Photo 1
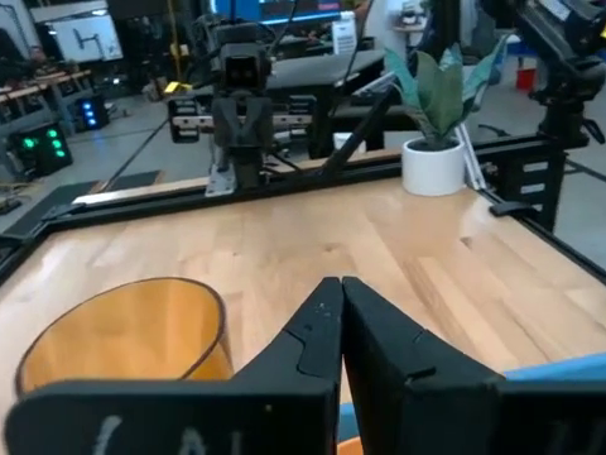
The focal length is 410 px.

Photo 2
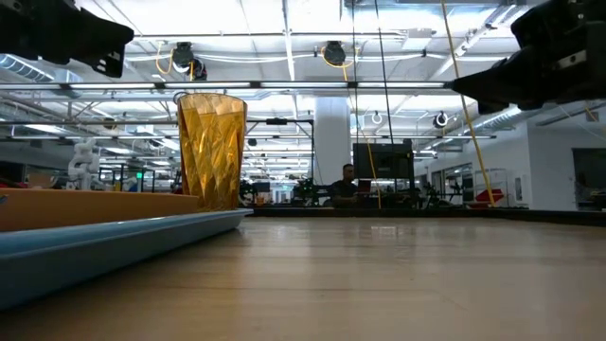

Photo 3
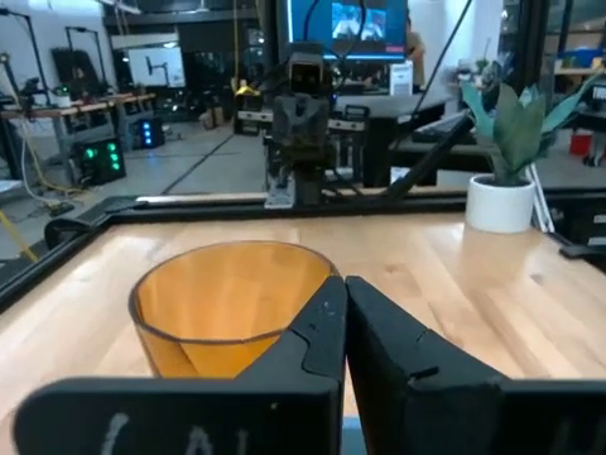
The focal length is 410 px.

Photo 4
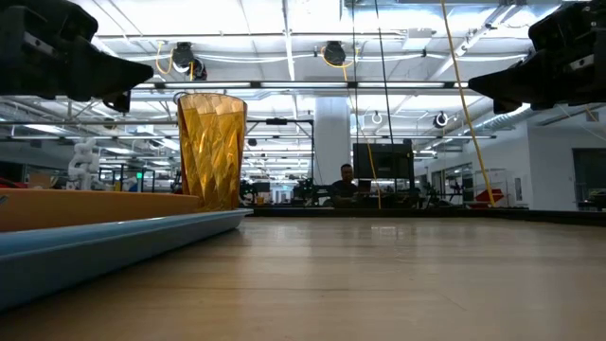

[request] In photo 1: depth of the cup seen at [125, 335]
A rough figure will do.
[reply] Maybe 22 cm.
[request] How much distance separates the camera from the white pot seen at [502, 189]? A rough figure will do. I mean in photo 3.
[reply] The white pot seen at [502, 189] sits about 62 cm away.
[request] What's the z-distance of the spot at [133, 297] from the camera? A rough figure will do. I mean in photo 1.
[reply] The camera is 22 cm from the spot at [133, 297].
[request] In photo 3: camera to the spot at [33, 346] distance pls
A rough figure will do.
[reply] About 42 cm from the camera.
